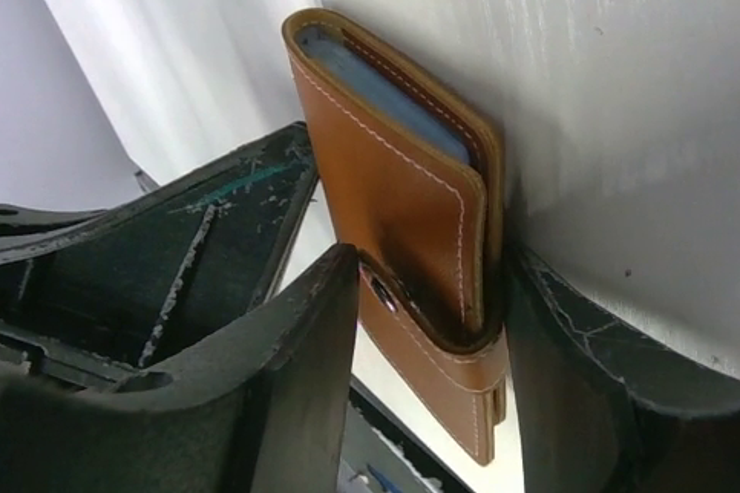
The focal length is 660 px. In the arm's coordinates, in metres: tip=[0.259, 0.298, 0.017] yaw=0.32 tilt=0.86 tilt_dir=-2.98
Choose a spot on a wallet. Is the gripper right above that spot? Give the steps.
Wallet: pixel (405, 143)
Spot straight below the gripper: (429, 254)
Offset right in the picture ~ -0.007 m
Offset up in the picture ~ 0.029 m
Picture right, in the arm's axes = (cos(yaw), sin(yaw)) = (cos(0.32), sin(0.32)) = (0.949, 0.315)
Picture up, in the arm's axes = (-sin(yaw), cos(yaw)) = (-0.315, 0.949)
Move = offset right * picture right + offset up * picture up = -0.007 * (0.949, 0.315) + 0.029 * (-0.315, 0.949) = (-0.016, 0.025) m
Target = tip + move = (0.259, 0.298) + (-0.016, 0.025) = (0.243, 0.323) m
Length of the move = sqrt((-0.016)**2 + 0.025**2) = 0.030 m
Lined up (within 0.02 m)? 0.030 >= 0.02, so no
